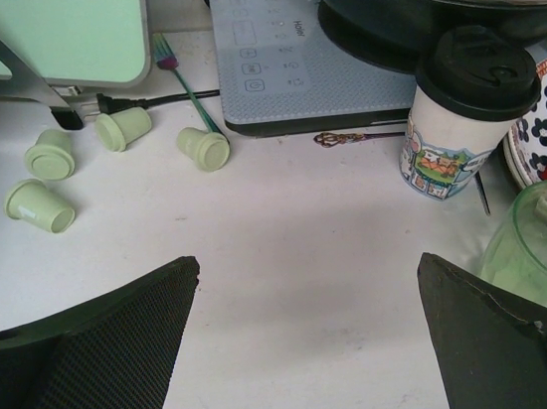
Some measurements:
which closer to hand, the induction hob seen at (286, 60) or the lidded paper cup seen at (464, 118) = The lidded paper cup
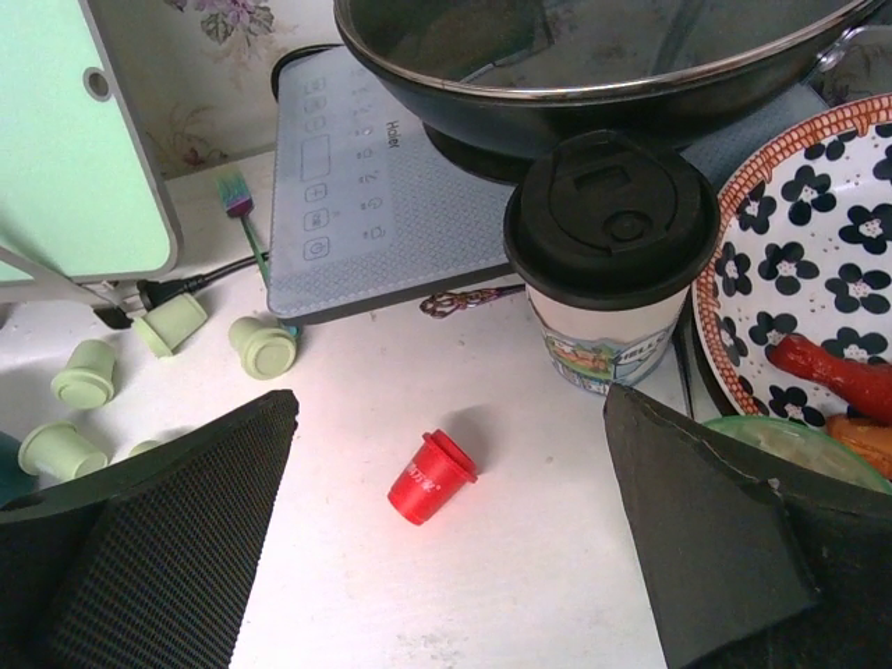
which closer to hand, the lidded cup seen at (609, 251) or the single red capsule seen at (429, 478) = The lidded cup
